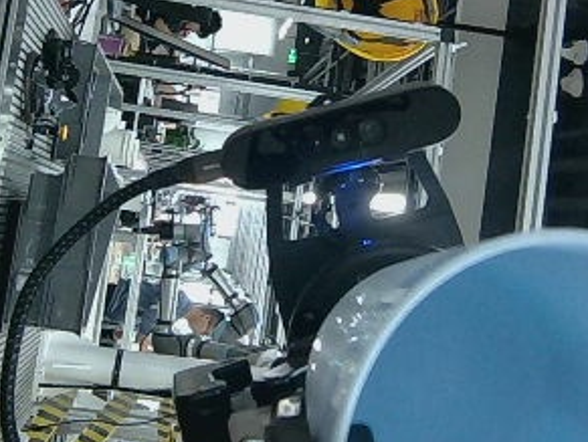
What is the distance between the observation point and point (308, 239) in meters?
0.326

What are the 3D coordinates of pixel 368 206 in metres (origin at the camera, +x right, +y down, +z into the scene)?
(0.026, -0.005, 0.330)

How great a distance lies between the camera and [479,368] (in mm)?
213

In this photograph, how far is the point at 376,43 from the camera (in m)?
2.244

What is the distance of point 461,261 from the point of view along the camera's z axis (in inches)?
6.32

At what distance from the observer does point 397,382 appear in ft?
0.699

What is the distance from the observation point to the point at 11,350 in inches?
15.17

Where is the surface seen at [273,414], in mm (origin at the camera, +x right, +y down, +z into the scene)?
(-5, 48, 238)

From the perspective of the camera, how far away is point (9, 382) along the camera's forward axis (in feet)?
1.299

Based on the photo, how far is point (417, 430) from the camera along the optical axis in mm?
215

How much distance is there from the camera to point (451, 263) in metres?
0.161

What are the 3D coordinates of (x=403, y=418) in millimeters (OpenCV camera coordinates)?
(24, 44, 214)

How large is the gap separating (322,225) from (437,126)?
0.177 feet
